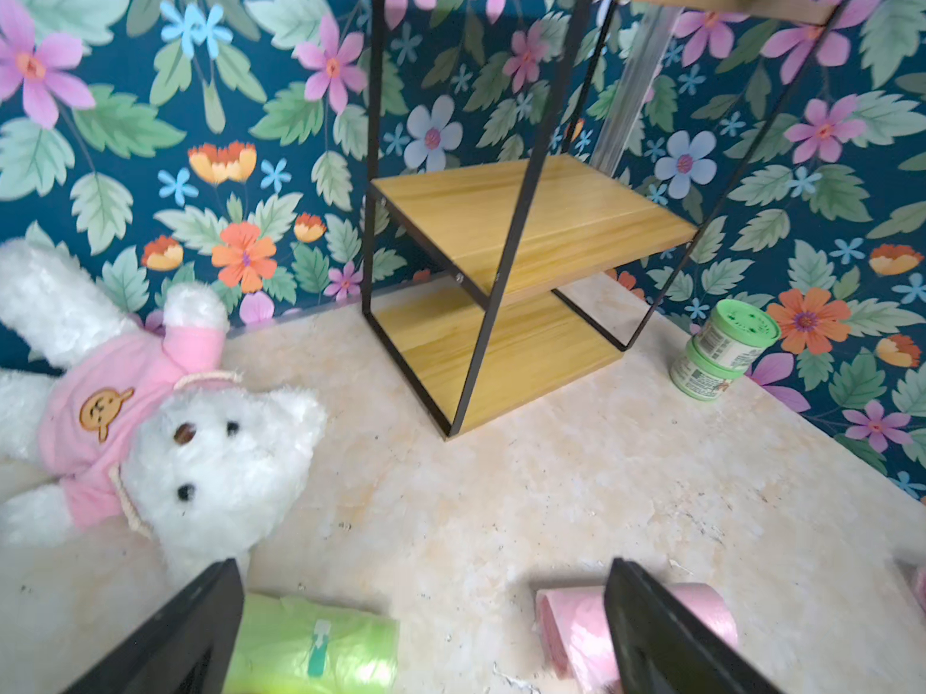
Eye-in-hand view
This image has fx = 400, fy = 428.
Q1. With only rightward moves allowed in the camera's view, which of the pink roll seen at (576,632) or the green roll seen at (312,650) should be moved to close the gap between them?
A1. The green roll

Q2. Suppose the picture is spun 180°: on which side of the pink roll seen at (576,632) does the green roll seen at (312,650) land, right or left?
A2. Right

